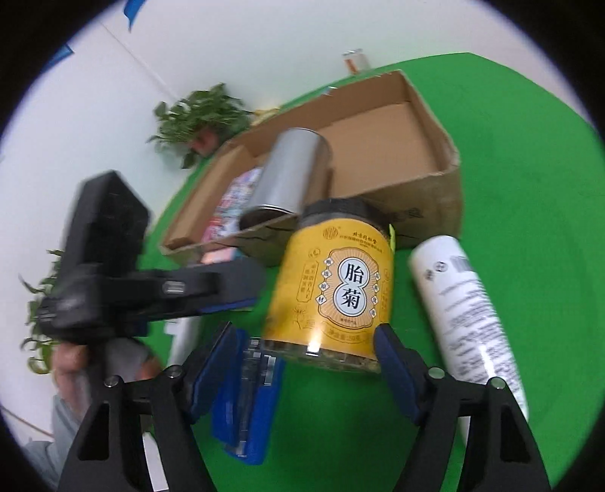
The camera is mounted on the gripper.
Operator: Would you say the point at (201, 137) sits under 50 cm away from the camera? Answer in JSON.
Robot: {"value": false}
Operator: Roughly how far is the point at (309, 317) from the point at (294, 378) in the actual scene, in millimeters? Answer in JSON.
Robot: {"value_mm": 108}
